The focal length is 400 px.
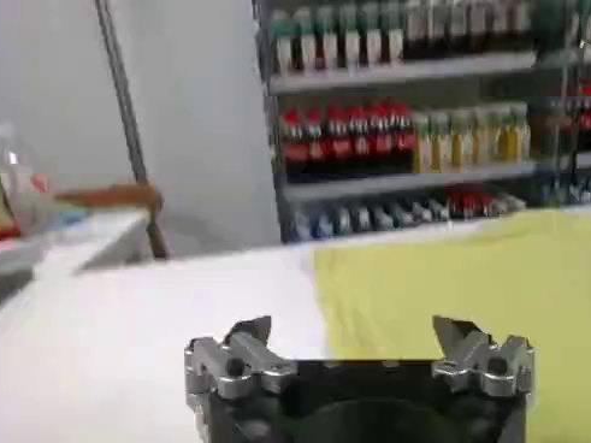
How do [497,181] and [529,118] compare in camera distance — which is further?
[497,181]

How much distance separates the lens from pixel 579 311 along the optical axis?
35.7cm

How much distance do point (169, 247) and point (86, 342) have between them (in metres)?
1.602

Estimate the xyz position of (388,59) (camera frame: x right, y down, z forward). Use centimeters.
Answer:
(30.7, -53.3, 128.9)

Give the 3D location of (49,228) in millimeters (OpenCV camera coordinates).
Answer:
(-473, 13, 808)

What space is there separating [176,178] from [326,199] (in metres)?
0.769

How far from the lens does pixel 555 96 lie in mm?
1217

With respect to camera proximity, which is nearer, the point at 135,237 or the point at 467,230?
the point at 467,230

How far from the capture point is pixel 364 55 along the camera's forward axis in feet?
4.201

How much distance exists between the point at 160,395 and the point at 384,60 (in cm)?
123.9

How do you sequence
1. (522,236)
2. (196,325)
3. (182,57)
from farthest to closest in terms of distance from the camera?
(182,57), (522,236), (196,325)

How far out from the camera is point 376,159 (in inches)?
53.62

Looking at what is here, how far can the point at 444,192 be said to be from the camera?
4.973 feet

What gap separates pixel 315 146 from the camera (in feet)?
4.304

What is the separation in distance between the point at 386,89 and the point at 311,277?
1.301 m

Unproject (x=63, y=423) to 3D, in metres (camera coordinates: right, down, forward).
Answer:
(-0.179, 0.156, 0.320)

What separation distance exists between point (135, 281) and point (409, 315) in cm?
38.9

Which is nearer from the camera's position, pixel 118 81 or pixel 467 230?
pixel 467 230

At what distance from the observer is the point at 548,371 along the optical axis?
0.940 ft

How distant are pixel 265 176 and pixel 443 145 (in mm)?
853

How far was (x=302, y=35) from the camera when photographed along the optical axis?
49.18 inches

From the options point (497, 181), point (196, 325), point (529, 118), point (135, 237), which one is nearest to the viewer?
point (196, 325)

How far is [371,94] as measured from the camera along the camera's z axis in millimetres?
1602
